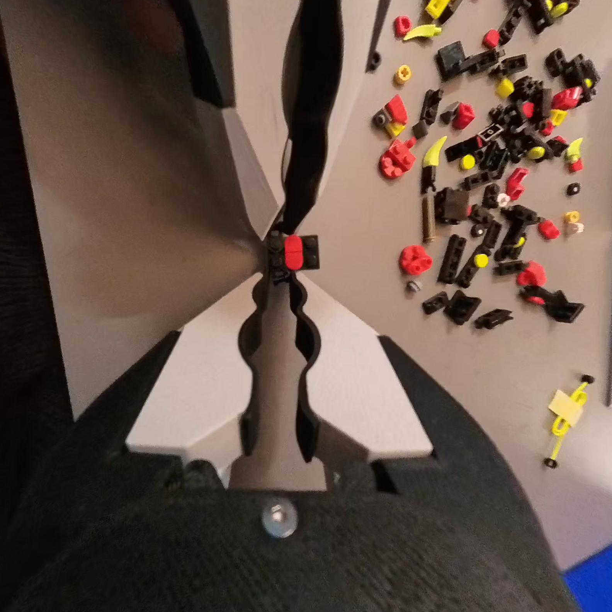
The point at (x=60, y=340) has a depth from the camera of 12.5 centimeters.
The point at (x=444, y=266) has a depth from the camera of 19.2 centimeters.
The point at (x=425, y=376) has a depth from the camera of 8.4 centimeters.
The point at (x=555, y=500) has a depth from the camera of 25.6 centimeters.
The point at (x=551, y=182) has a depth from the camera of 22.0 centimeters.
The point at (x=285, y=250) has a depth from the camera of 14.0 centimeters.
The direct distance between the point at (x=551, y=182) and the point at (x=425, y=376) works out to 21.4 centimeters.
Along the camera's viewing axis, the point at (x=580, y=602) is 24.5 centimeters out.
